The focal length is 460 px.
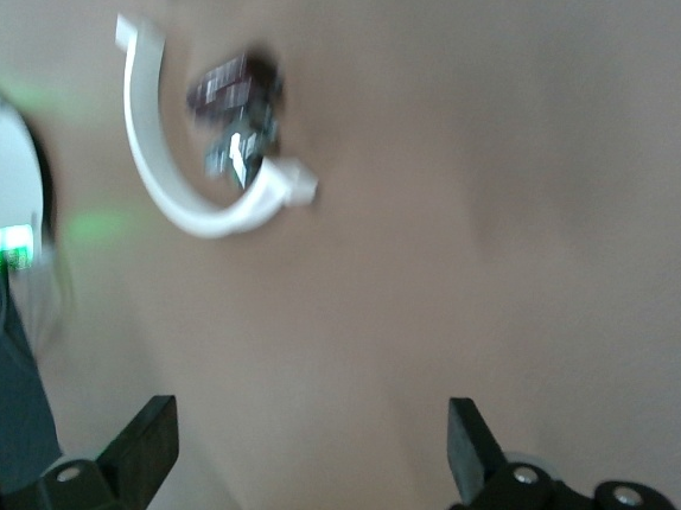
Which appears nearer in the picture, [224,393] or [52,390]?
[224,393]

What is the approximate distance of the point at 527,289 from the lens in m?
0.214

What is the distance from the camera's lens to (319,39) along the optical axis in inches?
9.86

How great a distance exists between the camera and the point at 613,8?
0.170 m

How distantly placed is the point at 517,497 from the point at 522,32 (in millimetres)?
176

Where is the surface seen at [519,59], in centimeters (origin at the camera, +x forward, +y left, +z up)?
(19.3, -7.6, 8.3)

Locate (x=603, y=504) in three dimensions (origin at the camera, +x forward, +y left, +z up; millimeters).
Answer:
(95, -55, -52)

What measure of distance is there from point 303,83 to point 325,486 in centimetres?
27.6

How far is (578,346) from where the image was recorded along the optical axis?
0.206 m

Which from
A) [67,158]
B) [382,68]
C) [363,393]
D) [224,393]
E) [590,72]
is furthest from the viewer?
[67,158]

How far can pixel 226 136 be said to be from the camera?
286 mm

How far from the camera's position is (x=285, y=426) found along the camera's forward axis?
346 millimetres

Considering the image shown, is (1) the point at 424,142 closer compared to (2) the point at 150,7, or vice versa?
(1) the point at 424,142

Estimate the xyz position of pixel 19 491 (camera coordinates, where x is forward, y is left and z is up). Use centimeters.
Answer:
(10.6, 7.4, -5.5)

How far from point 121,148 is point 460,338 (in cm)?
32.5

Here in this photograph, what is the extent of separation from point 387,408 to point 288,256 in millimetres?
114

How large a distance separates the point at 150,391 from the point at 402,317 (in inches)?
12.69

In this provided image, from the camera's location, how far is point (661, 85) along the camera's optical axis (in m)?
0.167

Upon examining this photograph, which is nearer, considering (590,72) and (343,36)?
(590,72)

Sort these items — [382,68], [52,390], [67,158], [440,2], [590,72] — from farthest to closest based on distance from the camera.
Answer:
[52,390]
[67,158]
[382,68]
[440,2]
[590,72]

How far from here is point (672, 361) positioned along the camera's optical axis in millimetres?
185

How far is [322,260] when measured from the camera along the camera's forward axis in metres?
0.285

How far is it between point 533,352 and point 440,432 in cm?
7.8
